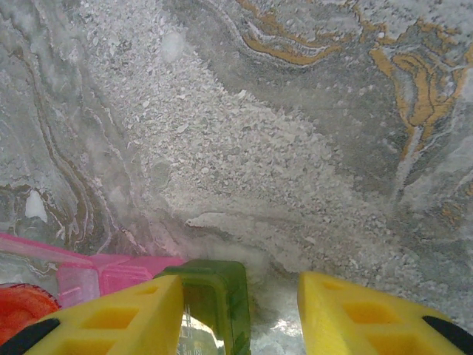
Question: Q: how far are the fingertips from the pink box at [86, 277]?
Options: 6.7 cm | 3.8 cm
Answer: 6.7 cm

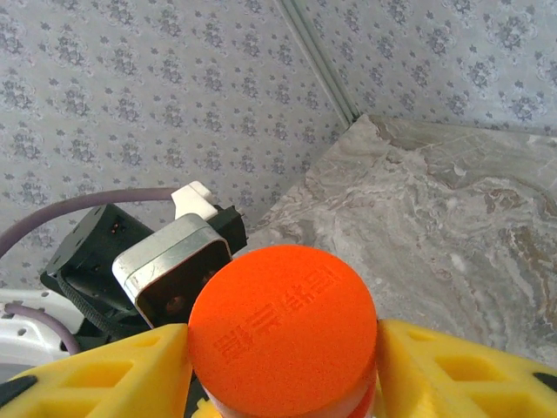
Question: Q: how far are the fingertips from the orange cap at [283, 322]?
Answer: 0.9 cm

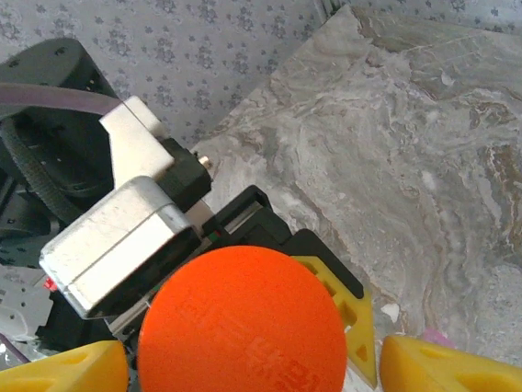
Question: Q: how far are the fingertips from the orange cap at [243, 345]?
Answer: 1.3 cm

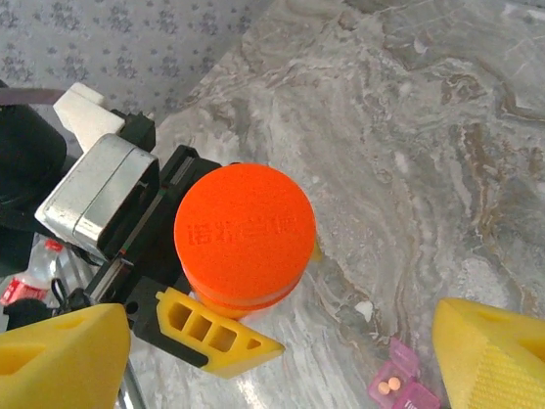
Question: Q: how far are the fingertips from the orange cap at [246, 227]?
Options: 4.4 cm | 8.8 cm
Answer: 4.4 cm

